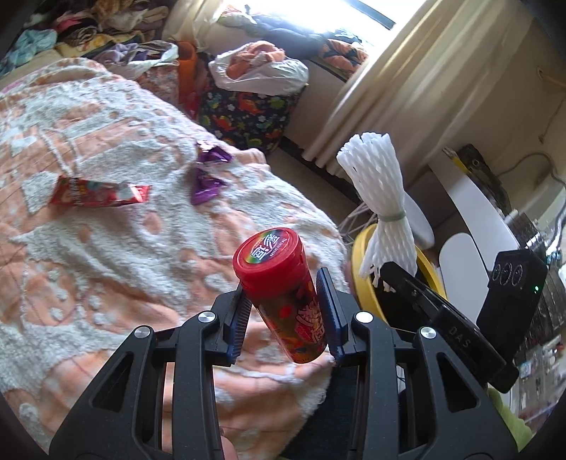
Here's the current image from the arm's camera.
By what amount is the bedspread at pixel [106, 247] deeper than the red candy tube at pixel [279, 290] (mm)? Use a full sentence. From the viewpoint, the bedspread at pixel [106, 247] is farther than the red candy tube at pixel [279, 290] by approximately 46 millimetres.
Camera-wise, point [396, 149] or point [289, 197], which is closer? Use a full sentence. Out of point [396, 149] and point [289, 197], closest to the camera is point [289, 197].
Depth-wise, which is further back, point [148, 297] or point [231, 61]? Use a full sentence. Of point [148, 297] and point [231, 61], the one farther from the camera is point [231, 61].
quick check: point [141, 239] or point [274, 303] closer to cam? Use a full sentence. Between point [141, 239] and point [274, 303], the lens is nearest to point [274, 303].
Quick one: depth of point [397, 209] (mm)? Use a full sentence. The distance from the camera to point [397, 209] comes out to 155 millimetres.
